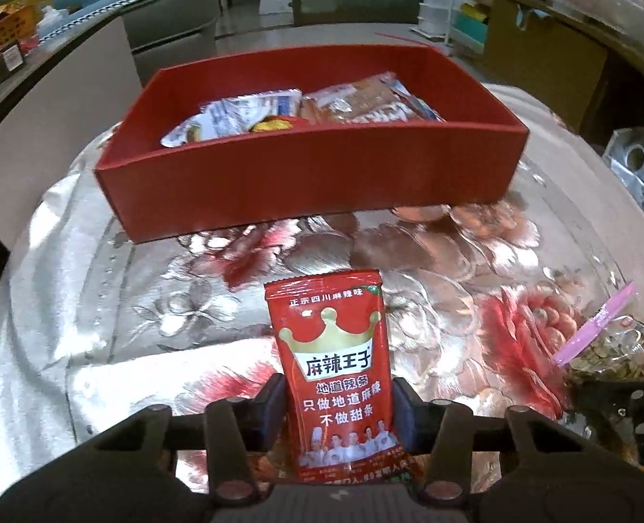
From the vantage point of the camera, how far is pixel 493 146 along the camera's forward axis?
0.217 metres

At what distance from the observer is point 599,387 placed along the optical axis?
143 millimetres

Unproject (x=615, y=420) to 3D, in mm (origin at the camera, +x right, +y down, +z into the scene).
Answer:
(151, 77, 123)

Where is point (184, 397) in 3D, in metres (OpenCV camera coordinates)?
(-0.074, 0.070, 0.171)

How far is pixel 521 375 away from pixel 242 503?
18.1 centimetres

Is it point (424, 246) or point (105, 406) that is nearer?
point (105, 406)

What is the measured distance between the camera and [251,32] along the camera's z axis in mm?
1560

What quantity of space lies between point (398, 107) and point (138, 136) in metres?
0.200

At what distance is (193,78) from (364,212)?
9.17 inches

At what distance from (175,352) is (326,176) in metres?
0.141

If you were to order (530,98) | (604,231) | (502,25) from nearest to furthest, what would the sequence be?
(604,231)
(530,98)
(502,25)

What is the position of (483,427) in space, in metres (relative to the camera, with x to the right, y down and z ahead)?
(0.044, 0.045, 0.084)

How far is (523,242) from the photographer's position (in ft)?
0.778

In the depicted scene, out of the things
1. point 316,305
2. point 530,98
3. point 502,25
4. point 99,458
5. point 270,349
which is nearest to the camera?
point 99,458

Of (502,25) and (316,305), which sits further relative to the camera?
(502,25)

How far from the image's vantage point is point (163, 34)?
68.3cm

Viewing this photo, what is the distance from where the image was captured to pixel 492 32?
75.9cm

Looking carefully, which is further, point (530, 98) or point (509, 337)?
point (530, 98)

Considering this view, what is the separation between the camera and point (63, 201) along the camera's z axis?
10.88 inches

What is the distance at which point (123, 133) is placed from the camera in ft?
0.730

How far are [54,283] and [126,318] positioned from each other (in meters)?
0.085

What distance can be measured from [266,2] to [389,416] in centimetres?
244.5

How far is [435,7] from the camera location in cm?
130.0
